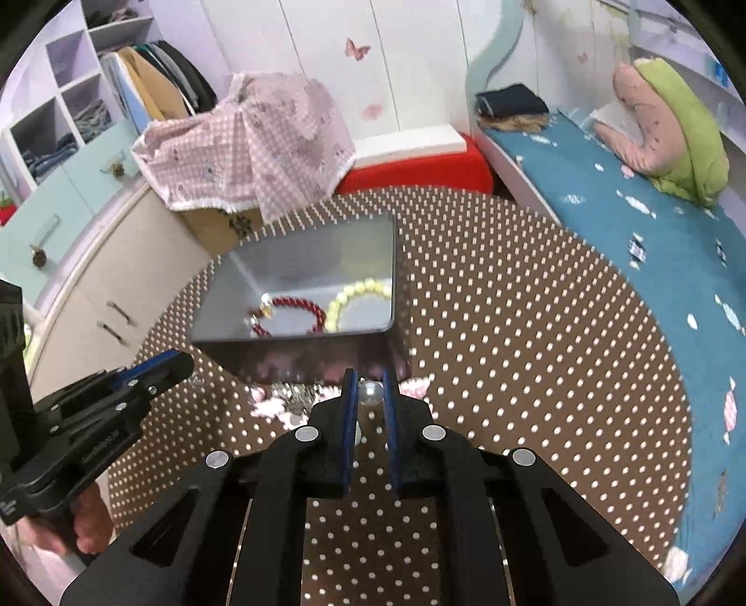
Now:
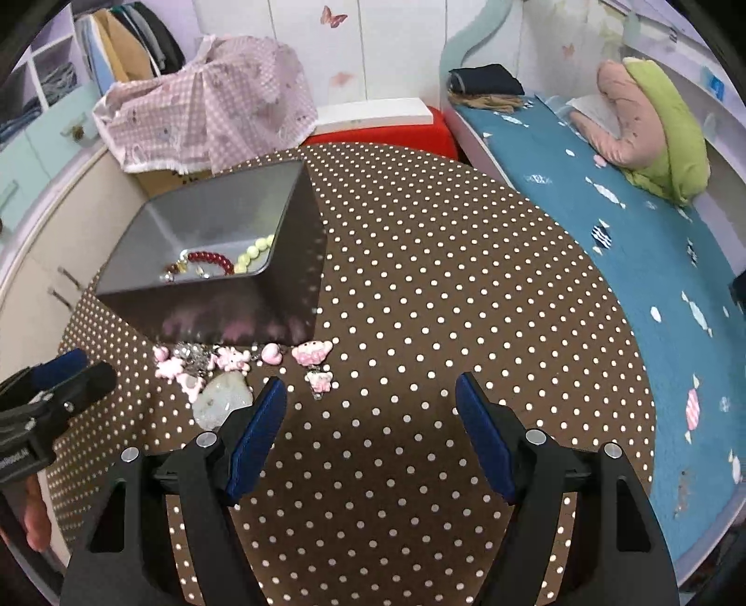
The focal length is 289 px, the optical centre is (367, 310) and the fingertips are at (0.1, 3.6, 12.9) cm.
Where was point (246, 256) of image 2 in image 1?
[336, 302]
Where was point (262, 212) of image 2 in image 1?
[348, 260]
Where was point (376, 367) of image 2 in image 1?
[468, 398]
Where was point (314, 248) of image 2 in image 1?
[403, 294]
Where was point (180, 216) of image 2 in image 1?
[261, 263]
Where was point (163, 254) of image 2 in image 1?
[246, 299]
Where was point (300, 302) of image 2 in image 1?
[402, 346]
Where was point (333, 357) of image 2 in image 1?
[431, 391]
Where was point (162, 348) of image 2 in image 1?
[258, 389]
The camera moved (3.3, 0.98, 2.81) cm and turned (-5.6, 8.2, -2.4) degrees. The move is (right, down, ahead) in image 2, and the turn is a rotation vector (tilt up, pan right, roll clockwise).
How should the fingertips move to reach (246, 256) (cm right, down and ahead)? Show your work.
Same point in image 1: (336, 302)
Lens distortion: too large to triangulate
Depth by eye ≈ 20.3 cm
Right of the camera ≈ -9.2 cm
Down from the camera ≈ -4.1 cm
From the fingertips = (right, down, depth) - fingertips = (-9.2, -4.1, 20.3) - (0.1, 3.6, 12.9) = (-9.3, -7.7, 7.4) cm
Between the fingers? no
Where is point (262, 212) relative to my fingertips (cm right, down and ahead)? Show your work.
Same point in image 1: (348, 260)
Lens distortion: too large to triangulate
Depth by eye ≈ 19.6 cm
Right of the camera ≈ -7.8 cm
Down from the camera ≈ -7.3 cm
From the fingertips = (right, down, depth) - fingertips = (-7.8, -7.3, 19.6) - (0.1, 3.6, 12.9) = (-7.9, -10.9, 6.7) cm
Between the fingers? no
